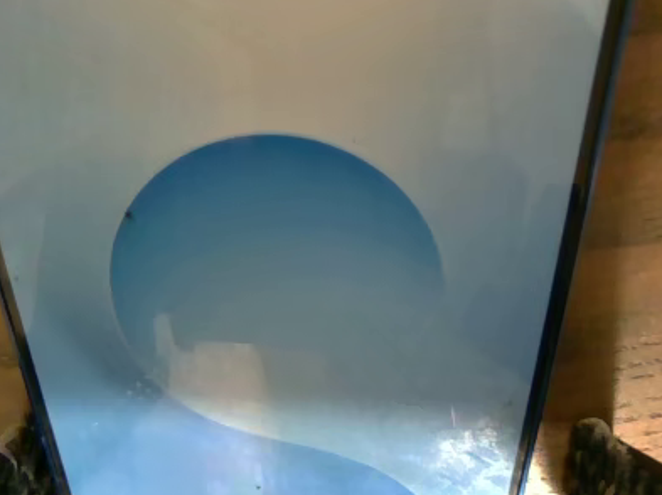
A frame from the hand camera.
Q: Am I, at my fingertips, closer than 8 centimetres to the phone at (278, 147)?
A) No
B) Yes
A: B
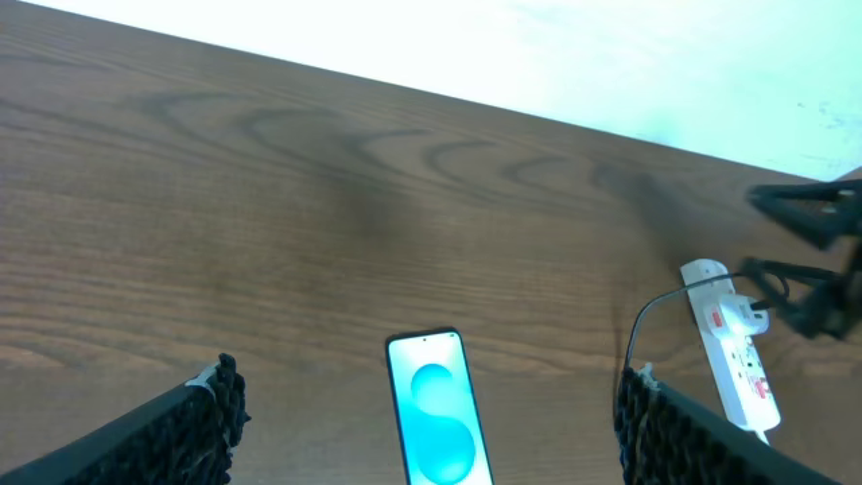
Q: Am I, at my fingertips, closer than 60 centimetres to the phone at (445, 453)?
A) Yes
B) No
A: A
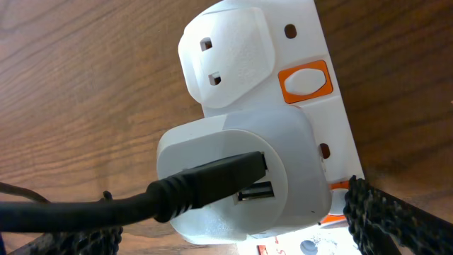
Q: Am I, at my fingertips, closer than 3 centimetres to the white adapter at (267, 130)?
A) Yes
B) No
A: B
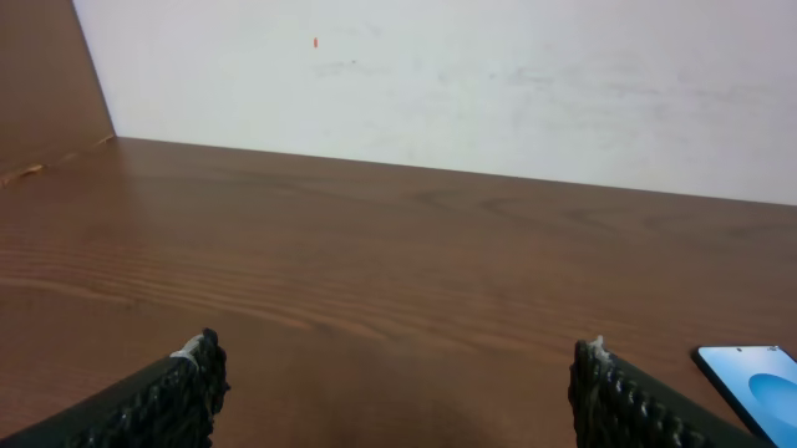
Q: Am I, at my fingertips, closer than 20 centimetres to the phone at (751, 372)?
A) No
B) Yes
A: A
